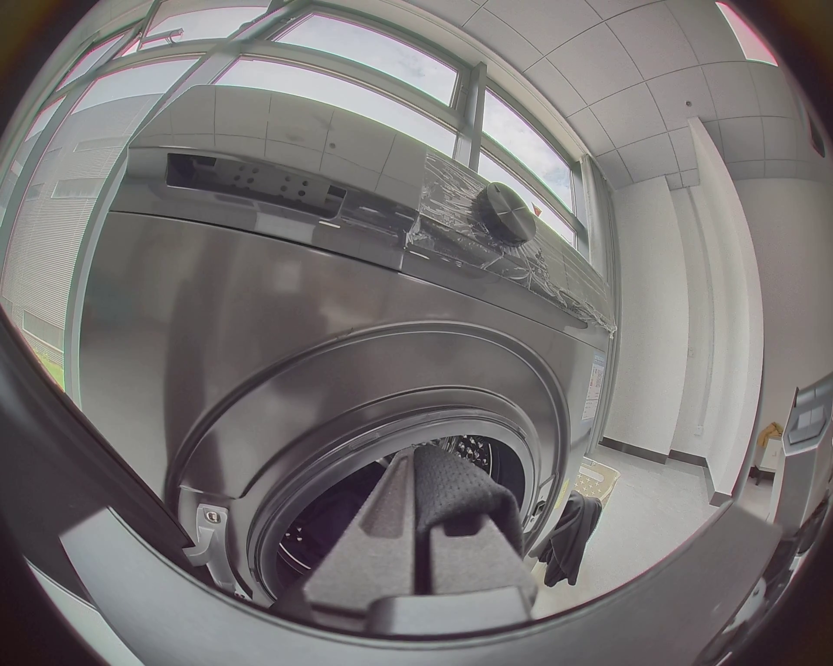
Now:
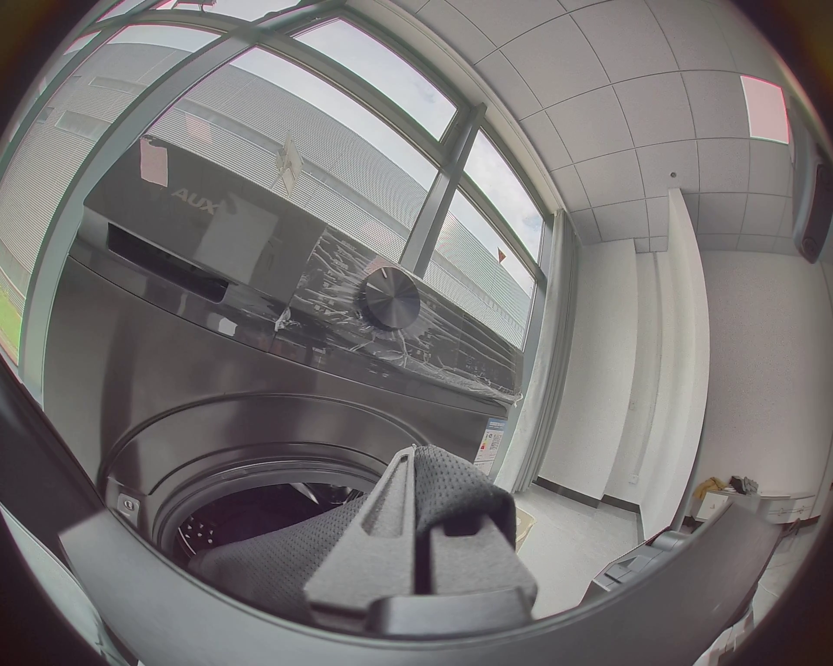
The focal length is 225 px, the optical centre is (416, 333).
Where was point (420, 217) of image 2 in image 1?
hidden
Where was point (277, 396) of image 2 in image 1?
[412, 328]
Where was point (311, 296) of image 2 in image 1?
[438, 207]
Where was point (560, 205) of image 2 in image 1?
[583, 151]
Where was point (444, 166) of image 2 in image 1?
[461, 130]
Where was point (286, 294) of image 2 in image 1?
[415, 203]
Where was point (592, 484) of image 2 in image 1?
[658, 439]
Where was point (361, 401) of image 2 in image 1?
[497, 328]
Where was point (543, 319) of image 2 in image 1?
hidden
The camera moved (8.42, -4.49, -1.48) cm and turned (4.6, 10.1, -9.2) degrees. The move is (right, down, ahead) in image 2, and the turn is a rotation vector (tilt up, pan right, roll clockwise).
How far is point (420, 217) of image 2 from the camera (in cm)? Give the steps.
Same point in image 1: hidden, so can't triangulate
Depth ≈ 117.1 cm
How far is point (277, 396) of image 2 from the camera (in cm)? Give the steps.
Same point in image 1: (412, 328)
Lens distortion: too large to triangulate
Depth ≈ 16.3 cm
